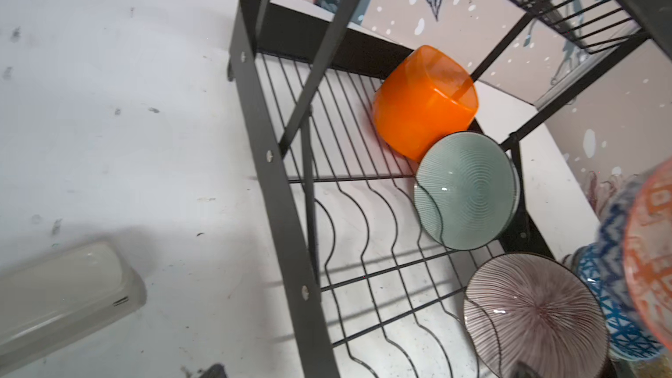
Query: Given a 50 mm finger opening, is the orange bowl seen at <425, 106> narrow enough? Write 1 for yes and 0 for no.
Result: 0
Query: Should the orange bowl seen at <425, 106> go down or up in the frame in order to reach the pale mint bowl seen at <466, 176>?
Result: down
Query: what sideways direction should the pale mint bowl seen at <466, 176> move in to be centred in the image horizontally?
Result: left
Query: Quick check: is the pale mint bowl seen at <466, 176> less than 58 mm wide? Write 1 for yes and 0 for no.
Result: 0
